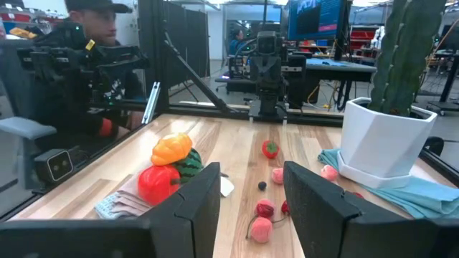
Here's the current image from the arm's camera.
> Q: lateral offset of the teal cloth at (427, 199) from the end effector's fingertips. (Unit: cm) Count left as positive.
-30.3
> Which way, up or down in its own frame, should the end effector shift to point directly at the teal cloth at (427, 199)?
down
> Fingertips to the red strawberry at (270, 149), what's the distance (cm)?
41.0
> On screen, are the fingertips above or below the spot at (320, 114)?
below
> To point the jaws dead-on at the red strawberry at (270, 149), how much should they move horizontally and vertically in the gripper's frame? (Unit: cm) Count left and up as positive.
(-7.5, -16.2)
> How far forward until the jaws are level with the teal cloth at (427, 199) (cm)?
20.9
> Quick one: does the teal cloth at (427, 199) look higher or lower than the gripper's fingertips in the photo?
lower
